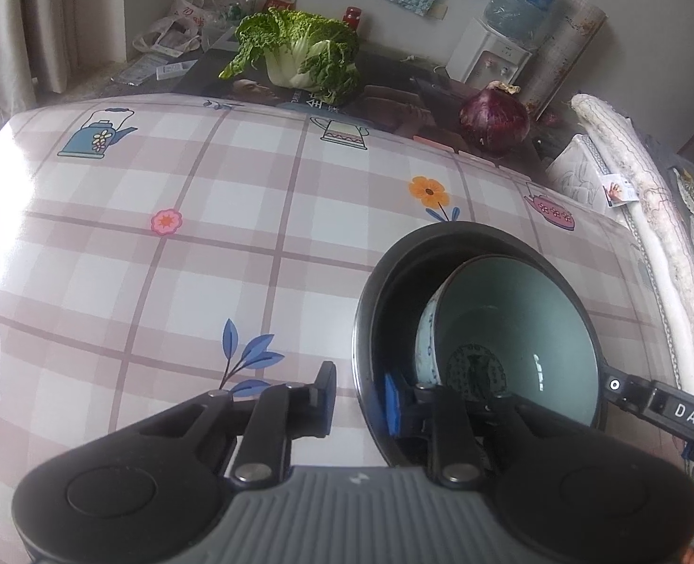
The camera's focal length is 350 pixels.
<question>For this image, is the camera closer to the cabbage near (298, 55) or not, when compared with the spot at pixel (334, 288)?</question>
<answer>no</answer>
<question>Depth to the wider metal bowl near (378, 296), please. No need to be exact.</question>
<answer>15 centimetres</answer>
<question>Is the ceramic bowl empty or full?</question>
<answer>The ceramic bowl is empty.</answer>
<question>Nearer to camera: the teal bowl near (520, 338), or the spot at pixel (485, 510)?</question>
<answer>the spot at pixel (485, 510)</answer>
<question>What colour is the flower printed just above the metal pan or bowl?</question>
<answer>The flower is orange.</answer>
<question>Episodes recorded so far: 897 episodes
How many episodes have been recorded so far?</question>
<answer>So far, 897 episodes have been recorded.</answer>
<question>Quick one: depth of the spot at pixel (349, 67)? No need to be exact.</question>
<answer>37 centimetres</answer>
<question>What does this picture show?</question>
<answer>A black gripper is over a checked tabletop with a smaller bowl sitting inside a dark metal pan or bowl, and a leafy vegetable and an onion lie beyond the table's far edge.</answer>
